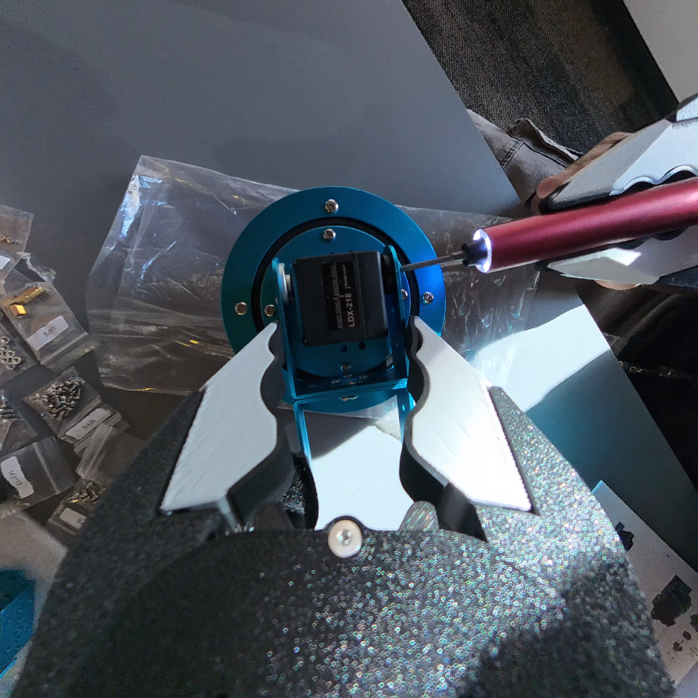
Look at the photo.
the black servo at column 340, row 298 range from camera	12.9 cm.
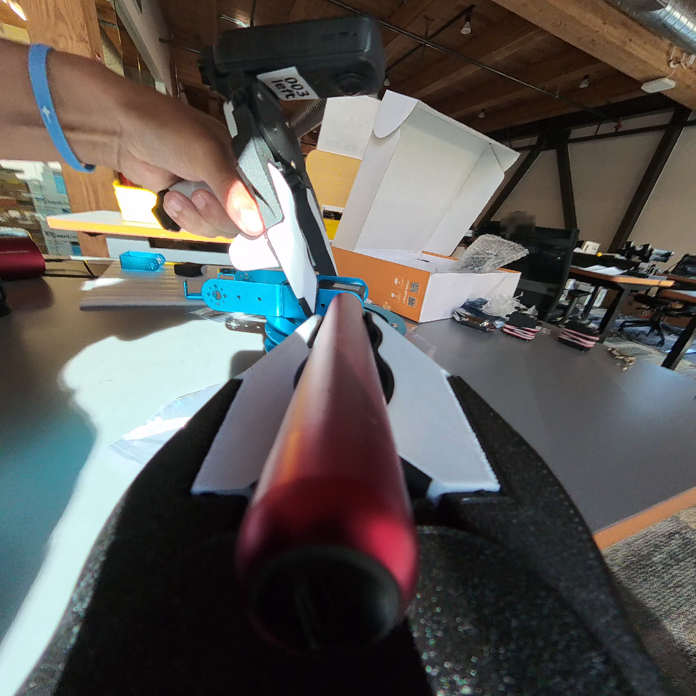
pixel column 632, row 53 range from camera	300.0 cm.
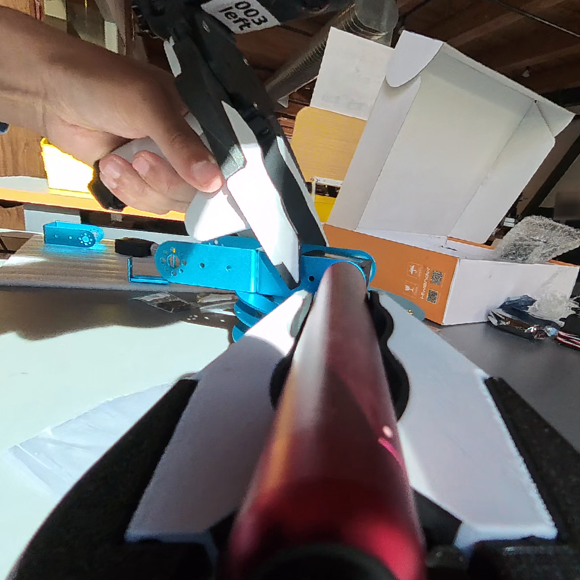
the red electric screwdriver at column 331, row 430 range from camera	5.7 cm.
